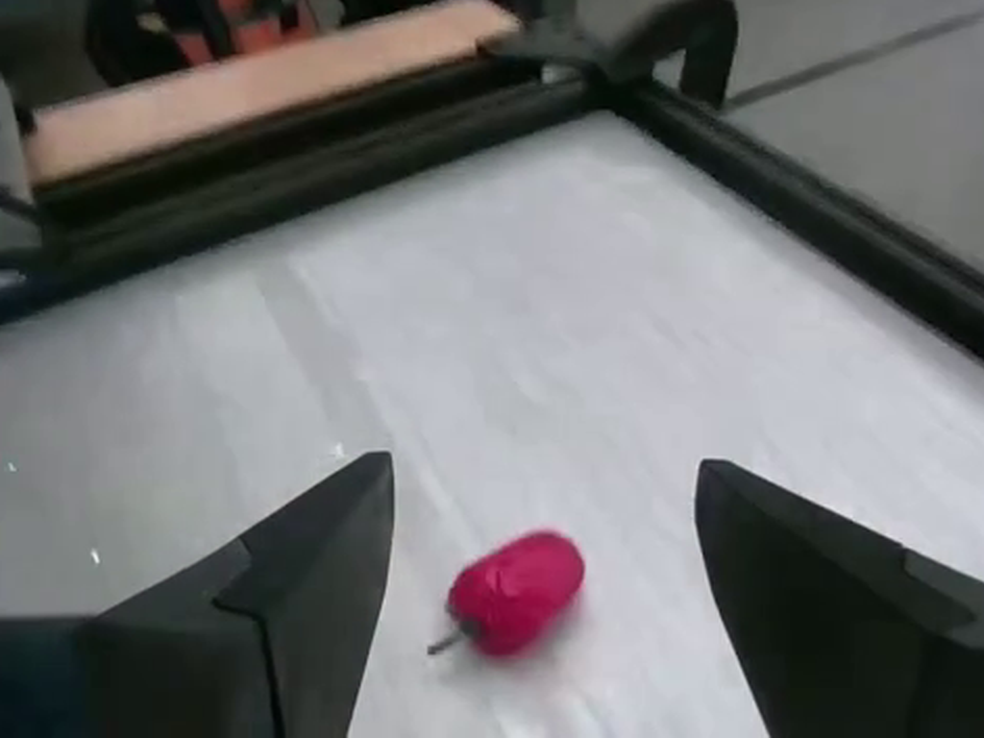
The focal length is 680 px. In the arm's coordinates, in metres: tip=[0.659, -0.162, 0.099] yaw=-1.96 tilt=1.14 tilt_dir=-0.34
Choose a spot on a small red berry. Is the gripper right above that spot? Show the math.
Small red berry: pixel (518, 593)
Spot straight below the gripper: (568, 687)
Error right in the picture ≈ -0.011 m
Error up in the picture ≈ 0.017 m
Picture right, in the arm's axes = (cos(yaw), sin(yaw)) = (cos(-1.96), sin(-1.96)) = (-0.379, -0.925)
Picture up, in the arm's axes = (-sin(yaw), cos(yaw)) = (0.925, -0.379)
Move = error right * picture right + error up * picture up = -0.011 * (-0.379, -0.925) + 0.017 * (0.925, -0.379) = (0.020, 0.004) m
New position = tip + move = (0.659, -0.162) + (0.020, 0.004) = (0.679, -0.158) m
Length of the move = sqrt(0.020^2 + 0.004^2) = 0.02040 m
Lined up (within 0.02 m)? 0.02040 >= 0.02, so no
